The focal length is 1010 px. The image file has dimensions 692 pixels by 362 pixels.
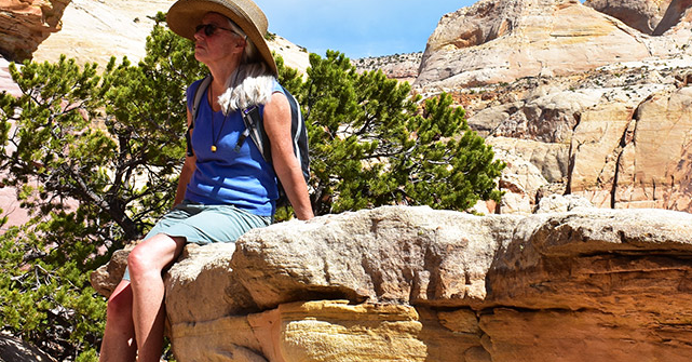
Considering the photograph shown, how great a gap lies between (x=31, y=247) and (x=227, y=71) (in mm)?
6132

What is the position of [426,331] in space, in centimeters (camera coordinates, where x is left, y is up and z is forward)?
(-32, -59, 399)

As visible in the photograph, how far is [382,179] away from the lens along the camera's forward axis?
434 inches

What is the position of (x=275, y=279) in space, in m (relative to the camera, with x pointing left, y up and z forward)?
(0.28, -0.40, 4.14)

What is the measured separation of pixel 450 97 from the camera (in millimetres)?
12746

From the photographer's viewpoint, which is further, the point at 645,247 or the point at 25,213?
the point at 25,213

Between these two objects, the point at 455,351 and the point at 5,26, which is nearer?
the point at 455,351

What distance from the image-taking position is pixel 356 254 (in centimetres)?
408

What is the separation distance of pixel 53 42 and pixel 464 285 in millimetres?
19132

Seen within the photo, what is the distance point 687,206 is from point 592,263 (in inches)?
1340

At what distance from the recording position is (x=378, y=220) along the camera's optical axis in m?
4.06

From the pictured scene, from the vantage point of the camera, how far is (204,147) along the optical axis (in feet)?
15.3

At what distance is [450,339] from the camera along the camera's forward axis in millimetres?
3979

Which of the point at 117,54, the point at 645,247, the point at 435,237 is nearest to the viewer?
the point at 645,247

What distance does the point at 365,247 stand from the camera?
161 inches

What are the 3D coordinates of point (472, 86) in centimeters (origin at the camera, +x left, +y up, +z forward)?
(-822, 610, 6517)

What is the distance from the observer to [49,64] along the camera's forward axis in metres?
10.6

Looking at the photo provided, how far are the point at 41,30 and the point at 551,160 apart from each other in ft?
87.1

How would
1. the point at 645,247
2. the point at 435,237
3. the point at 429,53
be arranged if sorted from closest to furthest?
the point at 645,247, the point at 435,237, the point at 429,53

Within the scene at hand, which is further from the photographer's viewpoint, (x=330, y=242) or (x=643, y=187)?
(x=643, y=187)

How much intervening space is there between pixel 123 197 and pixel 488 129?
116 feet

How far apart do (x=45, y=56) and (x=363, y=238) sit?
17741 mm

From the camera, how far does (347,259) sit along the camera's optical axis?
13.4ft
